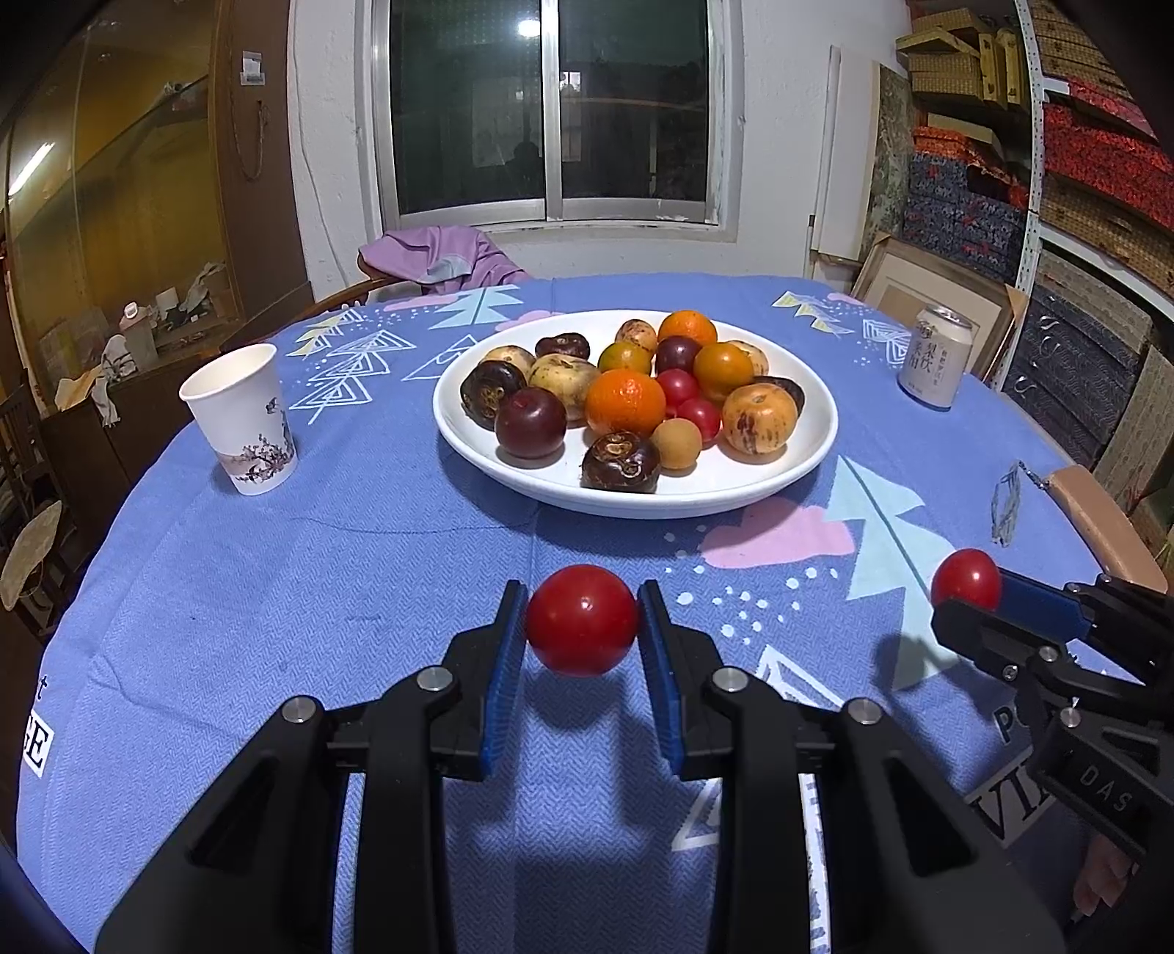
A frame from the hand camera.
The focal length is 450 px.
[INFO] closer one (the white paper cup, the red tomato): The red tomato
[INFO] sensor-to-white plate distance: 18.4 centimeters
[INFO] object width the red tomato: 3.0 centimeters
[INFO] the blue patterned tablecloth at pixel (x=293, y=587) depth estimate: 18.9 centimeters
